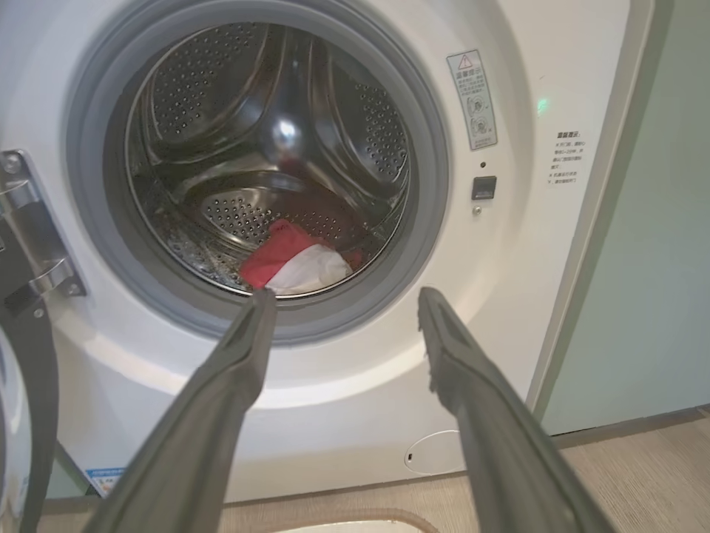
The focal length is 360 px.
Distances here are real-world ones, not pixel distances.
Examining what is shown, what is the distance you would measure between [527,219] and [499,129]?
8.8 cm

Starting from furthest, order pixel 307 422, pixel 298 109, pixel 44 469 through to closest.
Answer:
pixel 298 109
pixel 307 422
pixel 44 469

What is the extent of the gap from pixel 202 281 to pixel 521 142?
1.183 feet

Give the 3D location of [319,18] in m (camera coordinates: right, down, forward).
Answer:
(-0.025, -0.175, 0.248)

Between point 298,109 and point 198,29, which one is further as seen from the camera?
point 298,109

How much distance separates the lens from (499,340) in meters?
0.416

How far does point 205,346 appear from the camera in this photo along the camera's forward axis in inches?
15.46

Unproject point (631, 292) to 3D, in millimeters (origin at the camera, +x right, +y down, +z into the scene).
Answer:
(322, 31, 412)

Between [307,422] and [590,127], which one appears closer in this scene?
[590,127]

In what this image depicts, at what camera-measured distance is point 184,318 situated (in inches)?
14.77

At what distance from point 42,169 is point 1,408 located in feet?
0.613

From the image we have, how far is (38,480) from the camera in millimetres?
295

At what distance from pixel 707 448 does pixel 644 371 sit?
278 mm

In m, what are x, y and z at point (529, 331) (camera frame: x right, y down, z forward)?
(0.199, 0.075, 0.413)

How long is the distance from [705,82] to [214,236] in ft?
2.189

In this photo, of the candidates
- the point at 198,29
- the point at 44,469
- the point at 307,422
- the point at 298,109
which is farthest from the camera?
the point at 298,109

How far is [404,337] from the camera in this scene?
423 millimetres

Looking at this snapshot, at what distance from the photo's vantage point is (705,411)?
65.6 cm

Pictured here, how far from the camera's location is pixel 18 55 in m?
0.240

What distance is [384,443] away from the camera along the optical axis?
49.7 centimetres

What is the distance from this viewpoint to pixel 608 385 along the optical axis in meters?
0.498

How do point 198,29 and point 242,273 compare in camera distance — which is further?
point 242,273

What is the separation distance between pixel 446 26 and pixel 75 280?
389mm
